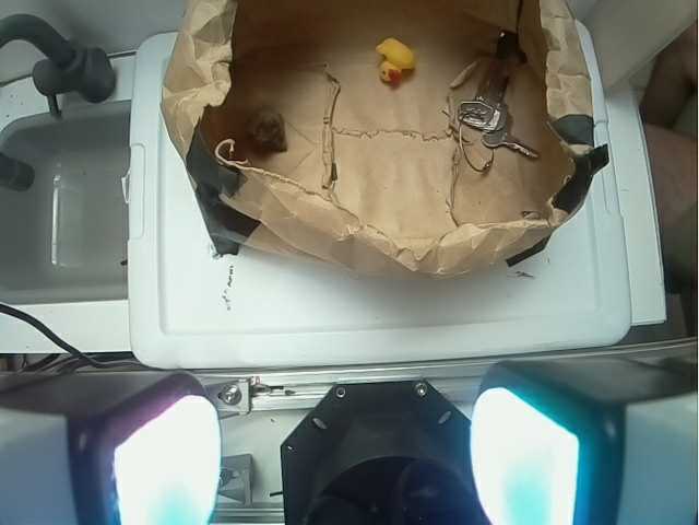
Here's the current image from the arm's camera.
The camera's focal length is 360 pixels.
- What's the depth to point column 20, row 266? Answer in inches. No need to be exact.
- Roughly 14 inches.
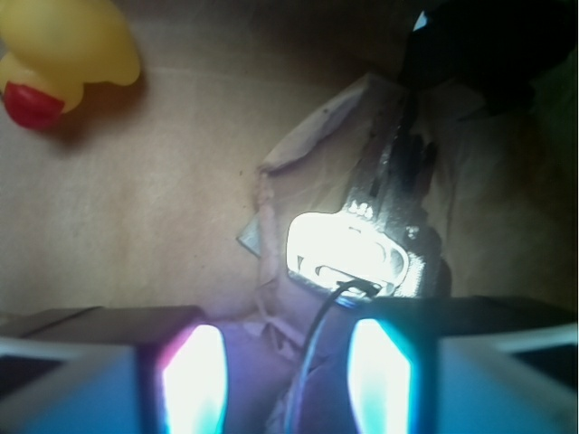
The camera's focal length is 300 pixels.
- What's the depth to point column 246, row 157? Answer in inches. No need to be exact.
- Roughly 3 inches.
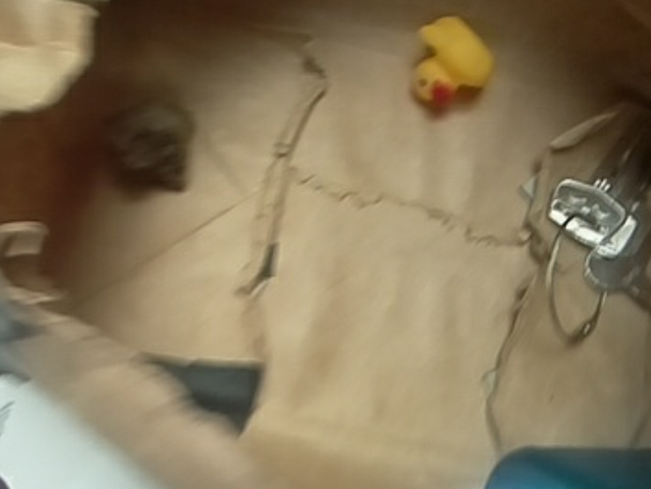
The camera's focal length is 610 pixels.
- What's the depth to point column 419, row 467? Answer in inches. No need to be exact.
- Roughly 9 inches.
